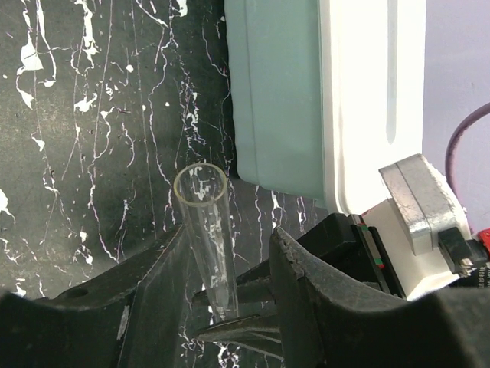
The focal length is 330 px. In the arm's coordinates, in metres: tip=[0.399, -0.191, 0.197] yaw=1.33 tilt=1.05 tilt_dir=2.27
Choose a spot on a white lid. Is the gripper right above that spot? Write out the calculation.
White lid: at (372, 31)
Spot straight below the gripper: (73, 192)
Error right in the picture: about 0.198 m
Error up in the picture: about 0.140 m
Picture right, in the arm's axes = (cos(yaw), sin(yaw)) = (cos(1.33), sin(1.33)) = (0.238, 0.971)
Picture up, in the arm's axes = (-sin(yaw), cos(yaw)) = (-0.971, 0.238)
Move = error right * picture right + error up * picture up = 0.198 * (0.238, 0.971) + 0.140 * (-0.971, 0.238) = (-0.089, 0.226) m
Target = tip + move = (0.399, -0.191) + (-0.089, 0.226) = (0.310, 0.035) m
Length of the move = sqrt((-0.089)^2 + 0.226^2) = 0.243 m
Lined up (within 0.02 m)? 0.243 >= 0.02, so no
